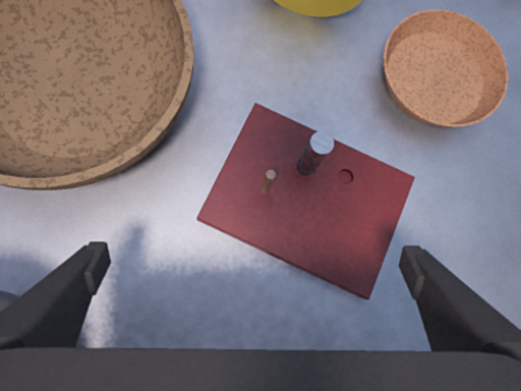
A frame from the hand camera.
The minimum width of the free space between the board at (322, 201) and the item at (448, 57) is 30 mm.
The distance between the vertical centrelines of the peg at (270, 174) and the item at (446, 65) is 127 mm.
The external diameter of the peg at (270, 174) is 4 mm.
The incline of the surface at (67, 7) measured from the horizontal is 37 deg.
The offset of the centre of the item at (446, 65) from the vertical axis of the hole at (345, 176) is 87 mm.
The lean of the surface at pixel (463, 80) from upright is 90 deg.
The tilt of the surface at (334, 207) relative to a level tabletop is 0 deg.
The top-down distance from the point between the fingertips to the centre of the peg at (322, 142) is 61 mm.
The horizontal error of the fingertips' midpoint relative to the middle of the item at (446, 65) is 159 mm.
